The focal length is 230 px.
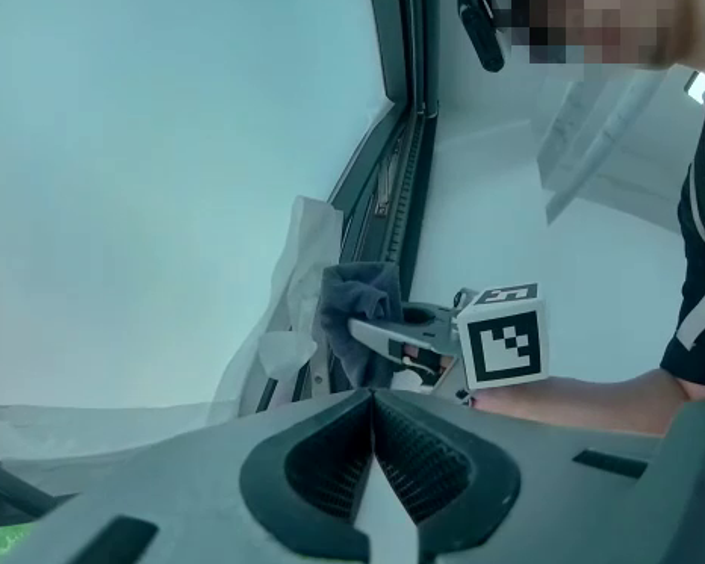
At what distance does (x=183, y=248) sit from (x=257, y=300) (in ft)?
0.450

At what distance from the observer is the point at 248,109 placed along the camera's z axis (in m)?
0.203

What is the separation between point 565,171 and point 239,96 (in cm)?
125.1

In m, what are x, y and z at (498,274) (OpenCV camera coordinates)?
(0.261, -0.013, 0.362)

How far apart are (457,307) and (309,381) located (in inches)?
10.53

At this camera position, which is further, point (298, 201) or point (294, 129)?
point (298, 201)

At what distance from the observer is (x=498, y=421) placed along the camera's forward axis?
0.221 ft

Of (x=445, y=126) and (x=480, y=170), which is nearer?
(x=480, y=170)

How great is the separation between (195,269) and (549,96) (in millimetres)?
888

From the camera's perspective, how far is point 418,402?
0.294 ft

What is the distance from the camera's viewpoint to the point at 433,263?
40.0 cm

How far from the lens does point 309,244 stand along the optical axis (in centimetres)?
34.2

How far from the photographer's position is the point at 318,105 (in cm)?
29.5

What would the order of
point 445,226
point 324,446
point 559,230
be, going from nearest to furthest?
1. point 324,446
2. point 445,226
3. point 559,230

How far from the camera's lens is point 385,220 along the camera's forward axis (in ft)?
1.308

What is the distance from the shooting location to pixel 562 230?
3.149 ft

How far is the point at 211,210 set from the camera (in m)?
0.213

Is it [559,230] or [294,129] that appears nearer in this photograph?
[294,129]

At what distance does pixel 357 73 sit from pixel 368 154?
164 millimetres

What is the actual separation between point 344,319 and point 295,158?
237 mm

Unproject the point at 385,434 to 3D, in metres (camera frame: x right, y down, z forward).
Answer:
(0.014, 0.069, 0.092)

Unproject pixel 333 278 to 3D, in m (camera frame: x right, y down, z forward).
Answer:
(-0.020, -0.003, 0.245)

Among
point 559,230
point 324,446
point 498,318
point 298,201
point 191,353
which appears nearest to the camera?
point 324,446
